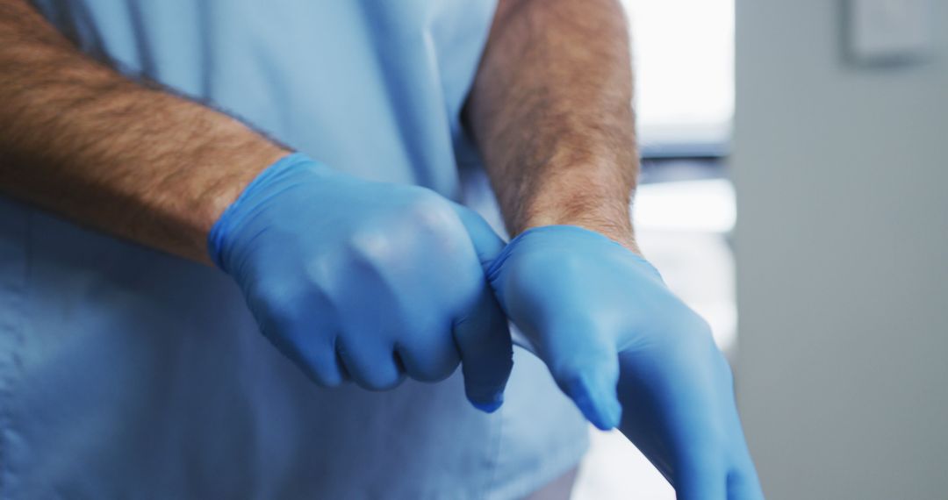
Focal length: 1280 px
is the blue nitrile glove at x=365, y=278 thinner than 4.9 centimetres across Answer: no
